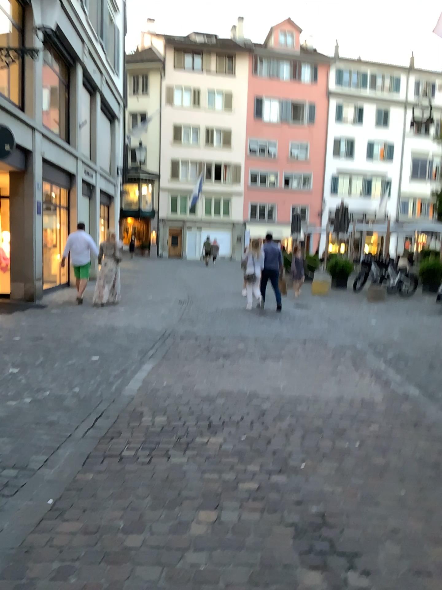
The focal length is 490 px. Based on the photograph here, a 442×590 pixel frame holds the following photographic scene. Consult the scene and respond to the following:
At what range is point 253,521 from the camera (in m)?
2.45

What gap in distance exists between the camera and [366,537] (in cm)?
234

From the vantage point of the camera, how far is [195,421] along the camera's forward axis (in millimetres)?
3834

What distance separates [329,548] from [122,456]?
1.50 meters

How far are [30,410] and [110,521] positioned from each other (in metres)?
1.88

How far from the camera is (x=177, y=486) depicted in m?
2.80

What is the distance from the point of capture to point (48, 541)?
2.27 m

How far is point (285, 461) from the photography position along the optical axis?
311 centimetres

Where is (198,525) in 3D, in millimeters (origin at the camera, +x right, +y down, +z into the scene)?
(-108, 1155, 2400)

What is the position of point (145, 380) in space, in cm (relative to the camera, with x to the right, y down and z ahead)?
(-76, 93, 499)

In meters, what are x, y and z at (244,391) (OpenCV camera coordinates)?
(0.22, 0.95, 4.54)

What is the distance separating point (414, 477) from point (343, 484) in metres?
0.53

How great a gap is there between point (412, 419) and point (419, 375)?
3.27 ft

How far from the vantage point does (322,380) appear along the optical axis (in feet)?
15.7

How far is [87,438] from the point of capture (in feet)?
11.5

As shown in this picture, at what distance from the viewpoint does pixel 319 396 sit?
4.31 metres
